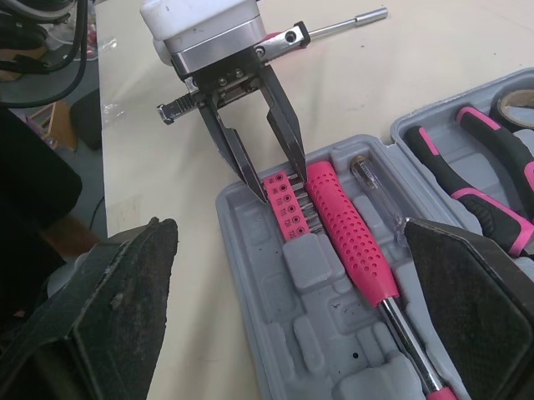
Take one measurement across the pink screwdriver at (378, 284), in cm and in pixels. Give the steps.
Real size ≈ 1.7 cm
Opposite edges: (362, 293), (392, 277)
Apparent size = √((392 - 362)² + (293 - 277)²) = 34 px
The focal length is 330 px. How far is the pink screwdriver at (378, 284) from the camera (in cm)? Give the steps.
Depth = focal length × real size / apparent size = 330 × 1.7 / 34 = 16.5 cm
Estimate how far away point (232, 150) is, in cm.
20.6
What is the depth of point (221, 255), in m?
0.216
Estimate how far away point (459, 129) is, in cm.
21.9
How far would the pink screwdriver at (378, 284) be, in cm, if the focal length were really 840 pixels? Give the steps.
Depth = focal length × real size / apparent size = 840 × 1.7 / 34 = 42.0 cm
